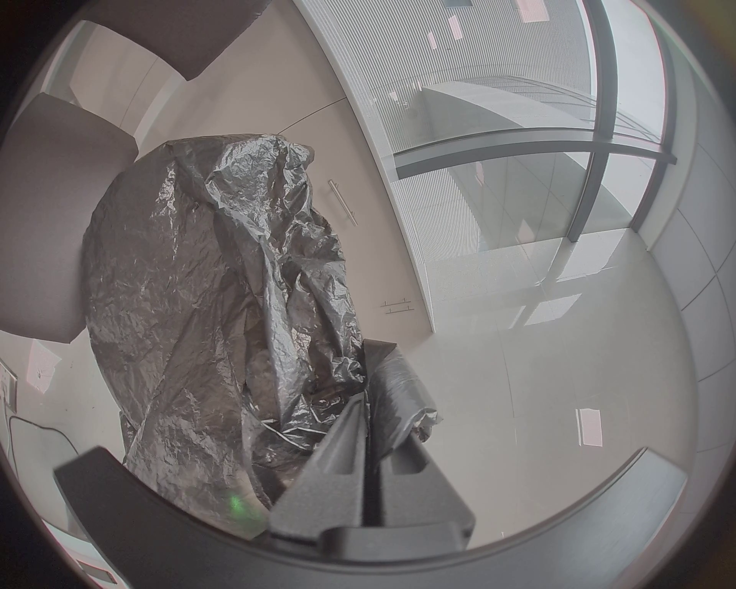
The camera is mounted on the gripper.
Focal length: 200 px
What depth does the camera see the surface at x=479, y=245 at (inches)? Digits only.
49.7
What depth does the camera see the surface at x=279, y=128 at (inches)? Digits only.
13.0
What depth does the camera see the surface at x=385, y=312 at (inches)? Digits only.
40.7
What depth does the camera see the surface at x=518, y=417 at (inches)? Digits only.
30.9
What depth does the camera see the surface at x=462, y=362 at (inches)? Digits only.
42.2
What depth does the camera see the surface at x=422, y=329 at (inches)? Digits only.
48.0
